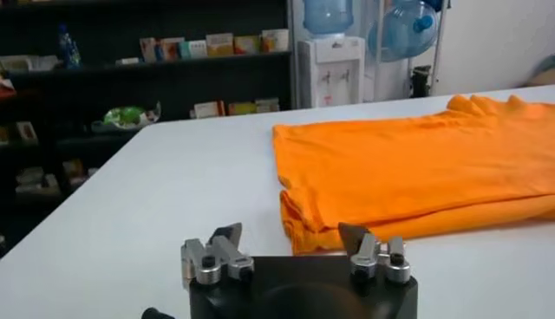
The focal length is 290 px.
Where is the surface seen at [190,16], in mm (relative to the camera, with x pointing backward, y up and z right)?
(-1595, 830, -490)

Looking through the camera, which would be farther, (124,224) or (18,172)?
(18,172)

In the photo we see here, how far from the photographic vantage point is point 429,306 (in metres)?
0.183

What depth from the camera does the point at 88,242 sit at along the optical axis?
26.6 centimetres

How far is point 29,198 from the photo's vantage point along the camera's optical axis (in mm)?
1731

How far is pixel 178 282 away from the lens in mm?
216

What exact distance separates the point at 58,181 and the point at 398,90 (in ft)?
6.973

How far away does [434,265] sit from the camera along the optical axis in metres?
0.211

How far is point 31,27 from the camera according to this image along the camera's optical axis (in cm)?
154.9

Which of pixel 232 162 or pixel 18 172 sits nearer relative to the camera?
pixel 232 162

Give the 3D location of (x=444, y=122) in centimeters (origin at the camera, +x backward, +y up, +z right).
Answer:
(-46.1, 6.7, 27.0)

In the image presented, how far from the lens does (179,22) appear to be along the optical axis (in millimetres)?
1603

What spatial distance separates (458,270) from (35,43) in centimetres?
216.1

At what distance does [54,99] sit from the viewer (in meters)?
1.699

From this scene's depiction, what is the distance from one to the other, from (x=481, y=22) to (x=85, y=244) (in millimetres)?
2340

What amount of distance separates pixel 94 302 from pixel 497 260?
297mm

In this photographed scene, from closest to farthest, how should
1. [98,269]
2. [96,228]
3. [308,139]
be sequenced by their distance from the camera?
[98,269]
[96,228]
[308,139]
